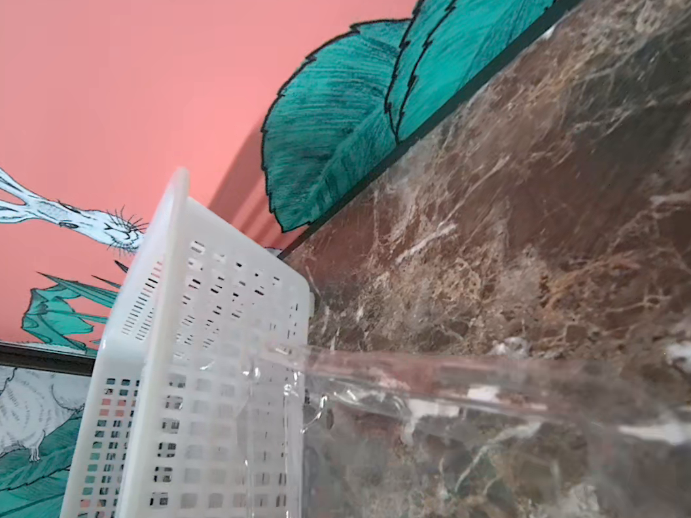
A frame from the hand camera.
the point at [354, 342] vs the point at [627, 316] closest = point at [627, 316]
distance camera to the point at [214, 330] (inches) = 10
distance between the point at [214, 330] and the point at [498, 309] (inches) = 6
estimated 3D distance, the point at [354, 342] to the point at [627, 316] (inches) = 6
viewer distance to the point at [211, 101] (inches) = 12
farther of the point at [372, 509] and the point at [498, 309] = point at [372, 509]
